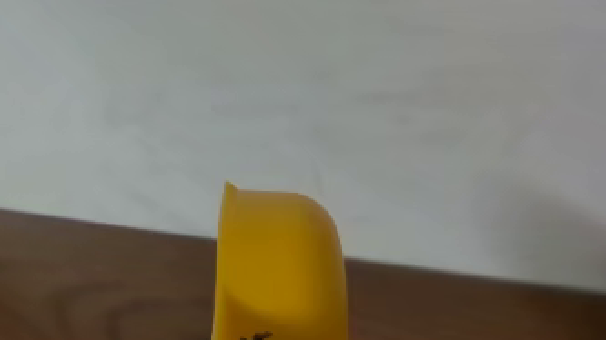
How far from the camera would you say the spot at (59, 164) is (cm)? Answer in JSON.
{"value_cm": 57.9}
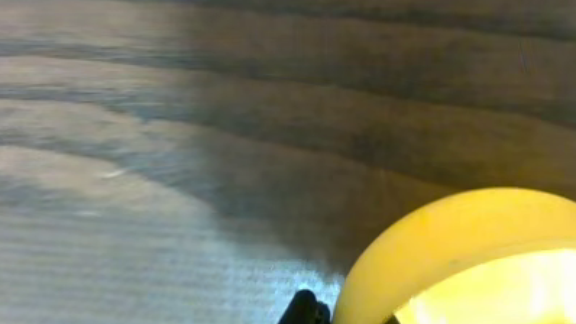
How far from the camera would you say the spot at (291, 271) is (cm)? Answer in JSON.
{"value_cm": 10.9}
